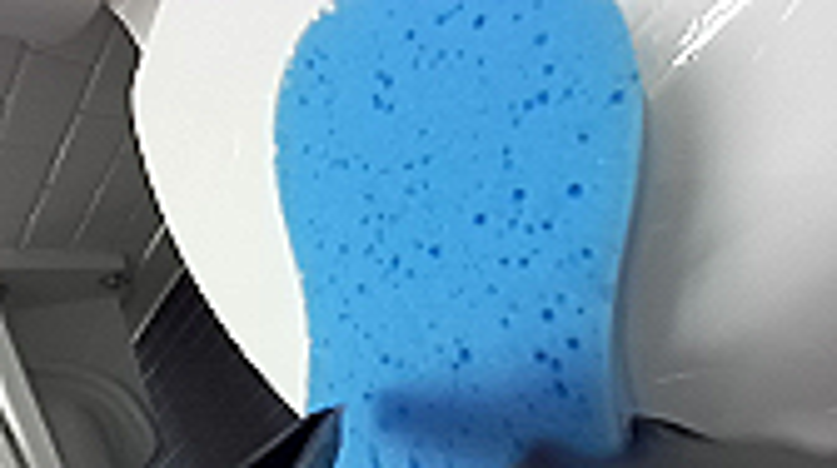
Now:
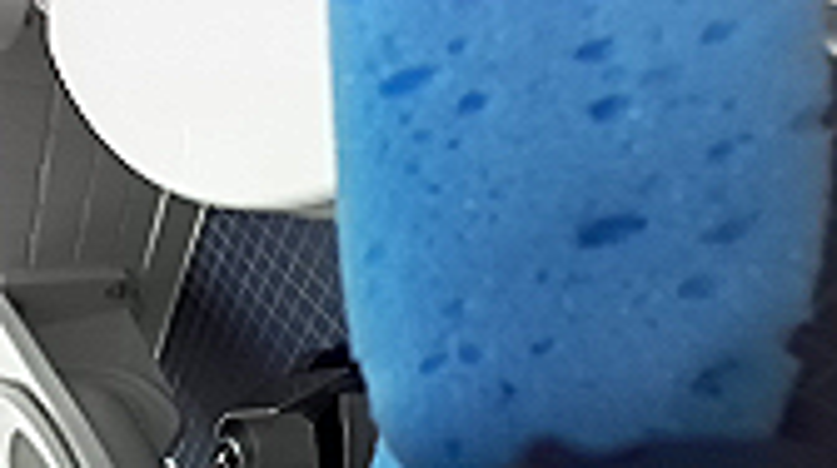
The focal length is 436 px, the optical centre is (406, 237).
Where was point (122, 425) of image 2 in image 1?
[96, 463]
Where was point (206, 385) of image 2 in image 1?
[184, 387]
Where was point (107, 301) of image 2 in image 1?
[97, 289]
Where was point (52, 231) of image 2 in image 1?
[54, 214]
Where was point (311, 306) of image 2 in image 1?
hidden
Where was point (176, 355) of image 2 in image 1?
[157, 345]
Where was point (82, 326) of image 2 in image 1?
[65, 311]
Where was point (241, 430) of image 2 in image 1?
out of view
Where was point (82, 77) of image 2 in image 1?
[168, 170]
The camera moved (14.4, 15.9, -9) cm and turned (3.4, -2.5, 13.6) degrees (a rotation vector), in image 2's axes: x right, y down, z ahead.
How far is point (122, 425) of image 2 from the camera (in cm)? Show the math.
Same point in image 1: (96, 463)
Lens distortion: small
With the camera's turn undone = (96, 463) rotated by (-3.4, 2.5, -13.6) degrees = (177, 556)
Shift in y = 556 - 425 = 131 px
Pixels from centre = 556 - 237 = 319 px
Depth = (focal length * move down - pixels from centre * move ahead) / shift = (436 * 15.9 - 319 * (-9)) / 131 = (6932.4 - (-2871)) / 131 = 9803.4 / 131 = 74.8 cm
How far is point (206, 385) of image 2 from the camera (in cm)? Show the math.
Same point in image 1: (184, 387)
Lens distortion: small
With the camera's turn undone = (184, 387) rotated by (-3.4, 2.5, -13.6) degrees = (246, 460)
Shift in y = 460 - 385 = 75 px
Pixels from centre = 460 - 237 = 223 px
Depth = (focal length * move down - pixels from centre * move ahead) / shift = (436 * 15.9 - 223 * (-9)) / 75 = (6932.4 - (-2007)) / 75 = 8939.4 / 75 = 119.2 cm
